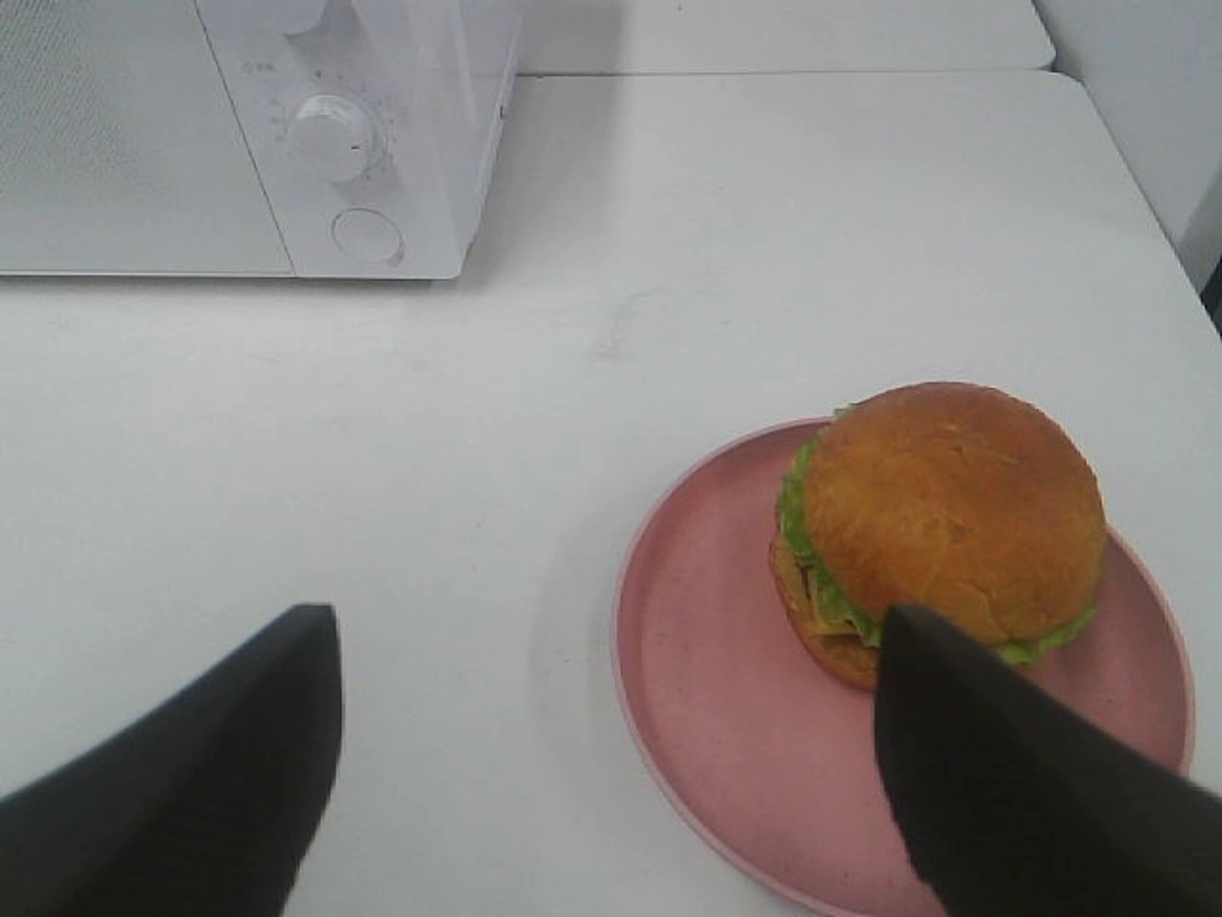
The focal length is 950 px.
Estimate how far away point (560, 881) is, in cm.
33.3
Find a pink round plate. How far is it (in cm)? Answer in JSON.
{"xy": [716, 669], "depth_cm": 37.2}
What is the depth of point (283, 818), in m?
0.099
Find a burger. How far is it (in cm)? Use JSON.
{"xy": [946, 526], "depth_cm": 30.4}
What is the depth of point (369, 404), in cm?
48.9
